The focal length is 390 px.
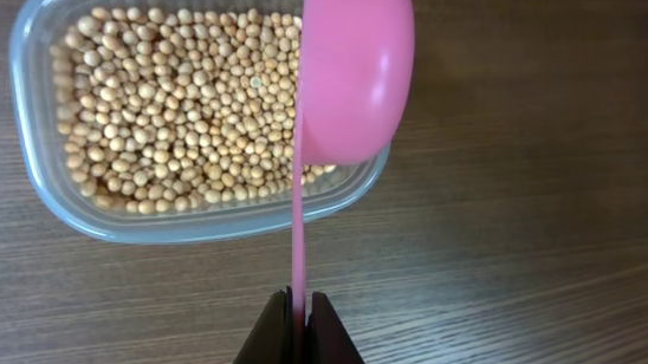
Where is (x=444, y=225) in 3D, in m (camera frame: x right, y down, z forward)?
(0.088, 0.032, 0.291)

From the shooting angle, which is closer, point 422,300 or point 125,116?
point 125,116

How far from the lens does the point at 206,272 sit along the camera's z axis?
239 mm

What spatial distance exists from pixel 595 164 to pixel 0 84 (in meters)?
0.428

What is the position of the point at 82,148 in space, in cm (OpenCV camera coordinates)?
(-10.5, -1.5, 15.9)

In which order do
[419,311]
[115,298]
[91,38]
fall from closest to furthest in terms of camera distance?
1. [91,38]
2. [115,298]
3. [419,311]

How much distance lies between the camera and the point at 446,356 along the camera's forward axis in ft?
0.986

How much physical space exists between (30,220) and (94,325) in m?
0.072

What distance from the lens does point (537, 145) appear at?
1.024ft

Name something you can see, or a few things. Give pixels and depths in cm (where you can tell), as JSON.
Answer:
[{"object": "tub", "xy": [186, 118], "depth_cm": 17.7}, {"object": "scoop", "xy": [354, 59]}]

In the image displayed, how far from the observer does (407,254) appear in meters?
0.283

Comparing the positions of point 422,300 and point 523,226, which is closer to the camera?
point 422,300

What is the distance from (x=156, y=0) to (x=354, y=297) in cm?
21.7

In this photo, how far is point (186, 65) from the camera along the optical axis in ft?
0.575

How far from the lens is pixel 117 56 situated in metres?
0.162

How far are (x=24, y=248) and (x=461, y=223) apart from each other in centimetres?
28.7

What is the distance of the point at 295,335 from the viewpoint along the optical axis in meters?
0.078

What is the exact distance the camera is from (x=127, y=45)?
0.538ft
